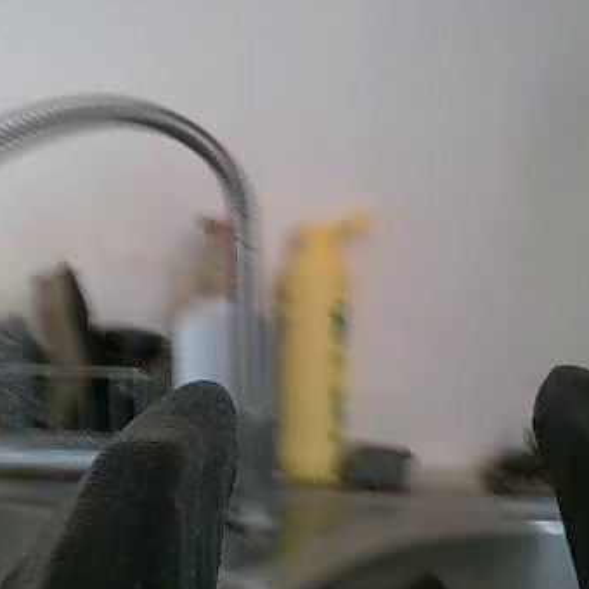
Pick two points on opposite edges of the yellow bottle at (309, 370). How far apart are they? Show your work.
True span ≈ 18.8 cm
Opposite edges: (297, 481), (326, 223)
Apparent span = sqrt((326 - 297)^2 + (481 - 223)^2) = 260 px
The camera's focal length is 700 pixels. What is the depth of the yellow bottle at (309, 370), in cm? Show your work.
Distance = focal length * true span / apparent span = 700 * 18.8 / 260 = 50.6 cm
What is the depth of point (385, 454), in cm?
52.8
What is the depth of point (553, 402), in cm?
9.7
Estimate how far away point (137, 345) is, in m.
0.505
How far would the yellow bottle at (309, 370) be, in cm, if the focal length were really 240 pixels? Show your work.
Distance = focal length * true span / apparent span = 240 * 18.8 / 260 = 17.4 cm
